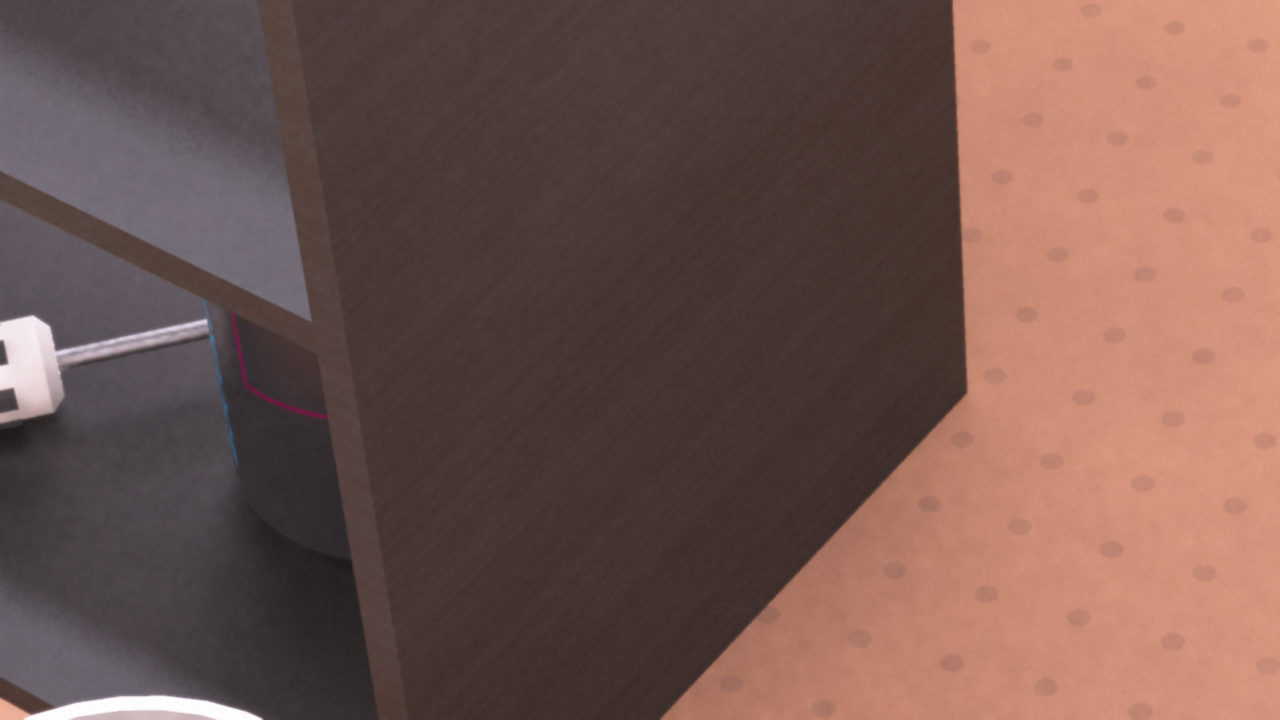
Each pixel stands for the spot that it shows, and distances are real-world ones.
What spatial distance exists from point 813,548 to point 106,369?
0.163 meters

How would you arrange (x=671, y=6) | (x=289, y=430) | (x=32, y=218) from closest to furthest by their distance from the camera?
(x=671, y=6) < (x=289, y=430) < (x=32, y=218)

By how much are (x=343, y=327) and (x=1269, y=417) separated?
27.3cm

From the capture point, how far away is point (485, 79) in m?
0.826

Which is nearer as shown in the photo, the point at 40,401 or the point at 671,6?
the point at 671,6

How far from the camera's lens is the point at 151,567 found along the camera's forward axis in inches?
39.56

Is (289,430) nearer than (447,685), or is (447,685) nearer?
(447,685)

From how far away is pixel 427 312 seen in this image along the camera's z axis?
2.757ft

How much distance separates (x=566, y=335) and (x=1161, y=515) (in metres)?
0.176

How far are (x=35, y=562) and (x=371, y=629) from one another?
0.152 m

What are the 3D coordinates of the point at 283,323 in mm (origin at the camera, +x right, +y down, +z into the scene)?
(-61, -6, 833)

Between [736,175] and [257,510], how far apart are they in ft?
0.489

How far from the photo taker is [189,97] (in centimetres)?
87.1

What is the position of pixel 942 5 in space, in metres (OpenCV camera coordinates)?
(0.060, -0.070, 0.955)

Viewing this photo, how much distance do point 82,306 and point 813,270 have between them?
19.1cm

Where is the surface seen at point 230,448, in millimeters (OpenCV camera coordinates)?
(-87, 19, 1028)

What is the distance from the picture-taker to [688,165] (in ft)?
2.940

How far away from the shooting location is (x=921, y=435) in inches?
40.31

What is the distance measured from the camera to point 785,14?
904 mm

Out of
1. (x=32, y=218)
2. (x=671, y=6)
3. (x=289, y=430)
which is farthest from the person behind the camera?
(x=32, y=218)

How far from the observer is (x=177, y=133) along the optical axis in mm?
864

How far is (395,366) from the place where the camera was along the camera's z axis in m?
0.839
